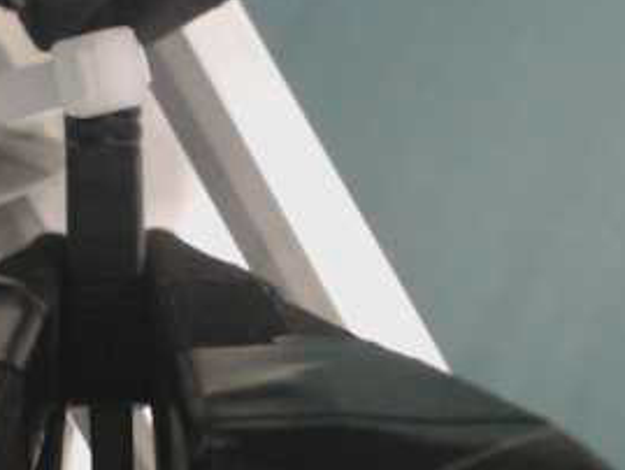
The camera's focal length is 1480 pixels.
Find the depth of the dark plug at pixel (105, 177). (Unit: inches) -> 5.9 in
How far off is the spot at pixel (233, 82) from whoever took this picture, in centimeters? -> 18.6 cm
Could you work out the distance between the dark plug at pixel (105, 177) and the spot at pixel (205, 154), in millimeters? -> 36 mm
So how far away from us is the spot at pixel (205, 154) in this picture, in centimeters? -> 18.4 cm
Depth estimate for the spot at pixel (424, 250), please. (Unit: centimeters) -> 22.3 cm
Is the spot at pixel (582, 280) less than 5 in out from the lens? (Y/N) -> N
